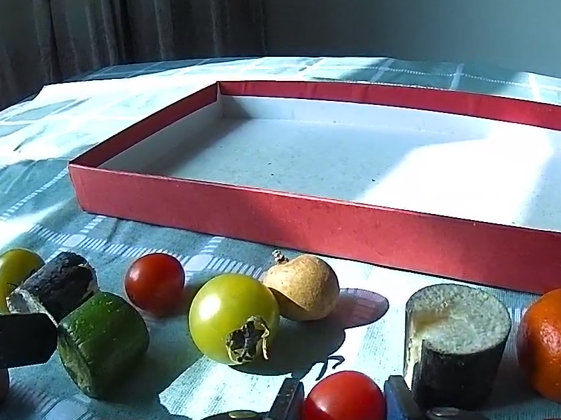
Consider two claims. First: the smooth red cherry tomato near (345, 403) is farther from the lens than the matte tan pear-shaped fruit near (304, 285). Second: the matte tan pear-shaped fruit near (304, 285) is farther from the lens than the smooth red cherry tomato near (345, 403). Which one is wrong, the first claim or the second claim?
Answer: The first claim
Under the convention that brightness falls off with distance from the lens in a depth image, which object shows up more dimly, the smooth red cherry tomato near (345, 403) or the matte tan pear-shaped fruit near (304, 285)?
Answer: The matte tan pear-shaped fruit
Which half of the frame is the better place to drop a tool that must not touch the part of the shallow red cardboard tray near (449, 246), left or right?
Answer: Left
